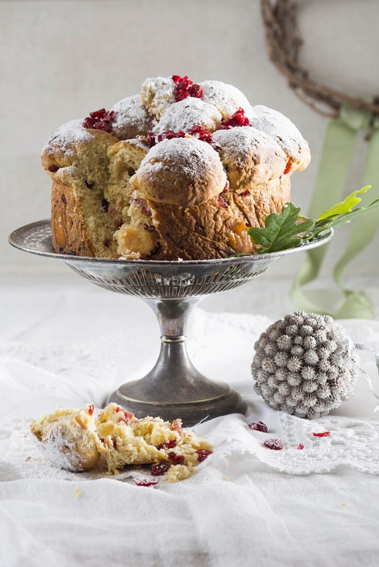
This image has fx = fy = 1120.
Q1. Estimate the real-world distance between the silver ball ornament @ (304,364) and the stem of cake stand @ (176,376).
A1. ~12 cm

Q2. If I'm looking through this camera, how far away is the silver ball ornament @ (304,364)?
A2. That's 87 cm.

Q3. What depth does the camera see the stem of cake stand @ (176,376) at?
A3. It's 93 cm away.

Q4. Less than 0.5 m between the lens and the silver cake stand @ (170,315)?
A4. No.

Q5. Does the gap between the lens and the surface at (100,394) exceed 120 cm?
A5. No.

